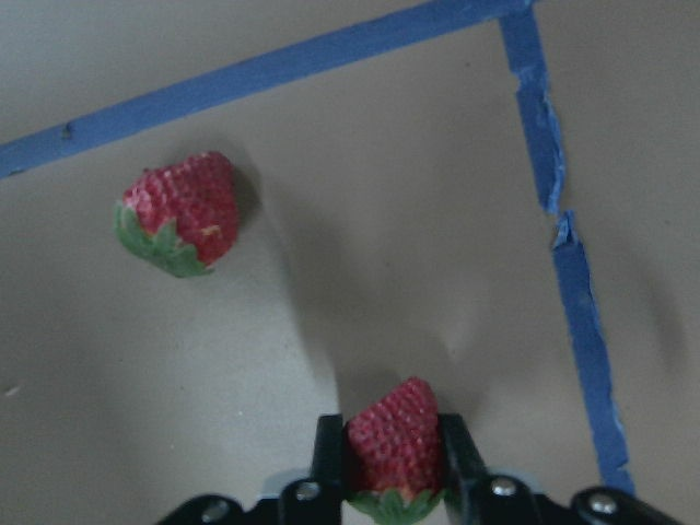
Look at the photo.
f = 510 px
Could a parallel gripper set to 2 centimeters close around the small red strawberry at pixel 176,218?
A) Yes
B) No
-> B
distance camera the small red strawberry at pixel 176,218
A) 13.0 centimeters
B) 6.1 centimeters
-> A
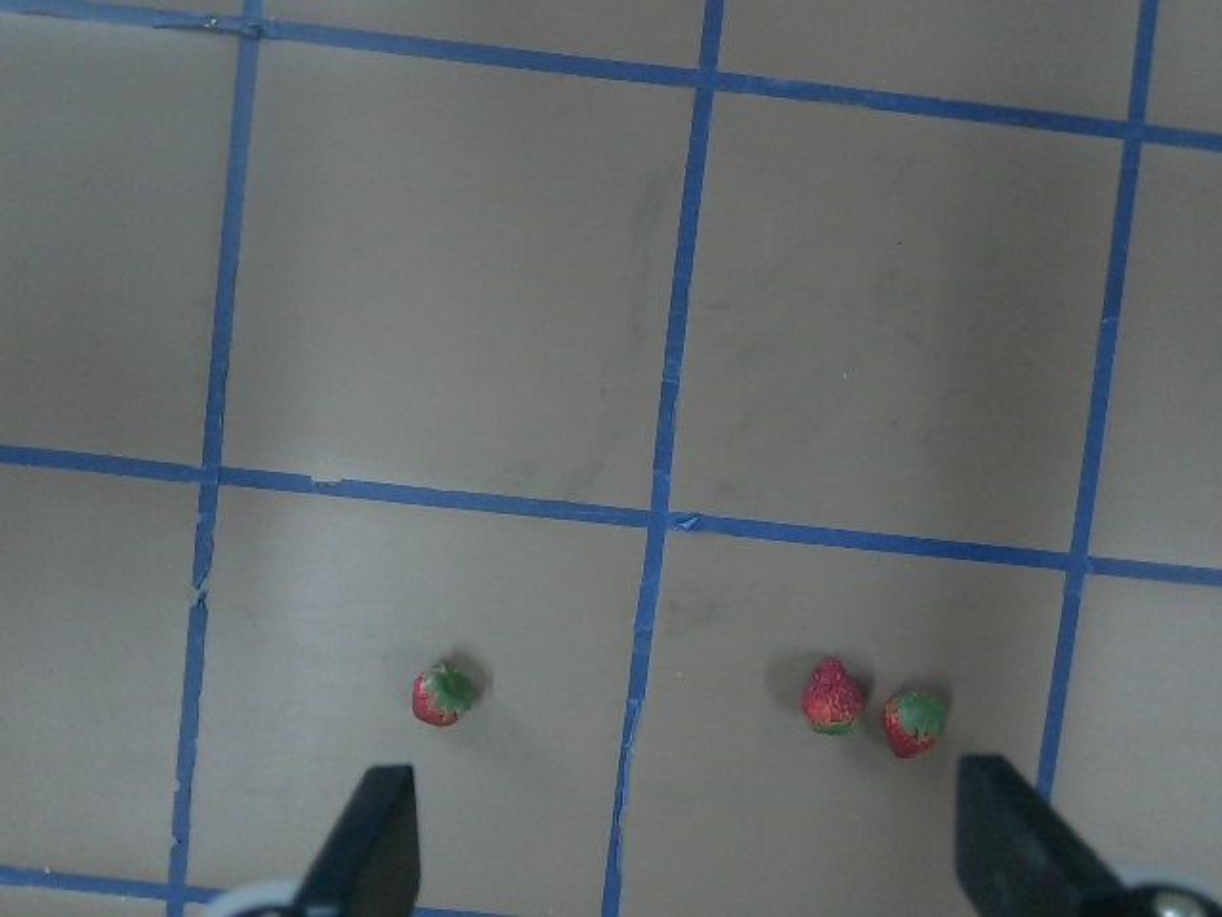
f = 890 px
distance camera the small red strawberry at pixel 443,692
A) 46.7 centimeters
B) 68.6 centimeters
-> A
